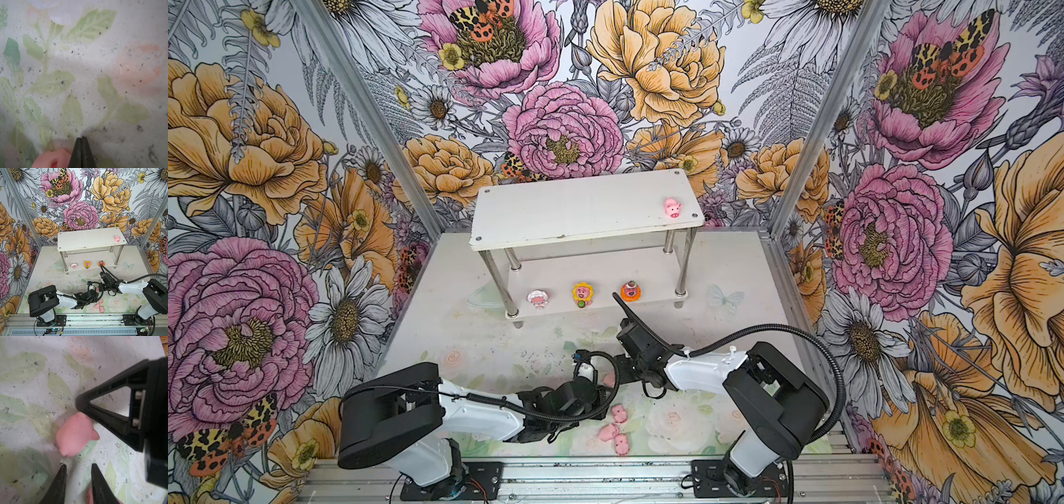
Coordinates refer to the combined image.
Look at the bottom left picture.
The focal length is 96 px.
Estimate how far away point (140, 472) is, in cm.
16.8
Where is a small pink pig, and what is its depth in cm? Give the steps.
Position in the image: (75, 435)
Endpoints: (58, 446), (92, 422)
Apparent size = sqrt((92 - 58)^2 + (446 - 422)^2) = 42 px
Actual size: about 4.8 cm
Depth = focal length * actual size / apparent size = 96 * 4.8 / 42 = 11.0 cm
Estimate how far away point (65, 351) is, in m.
0.13
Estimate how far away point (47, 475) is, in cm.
9.2
